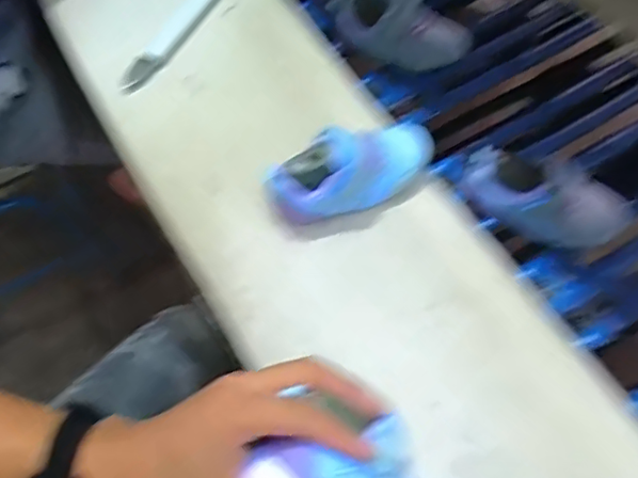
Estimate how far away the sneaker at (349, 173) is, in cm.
54.4
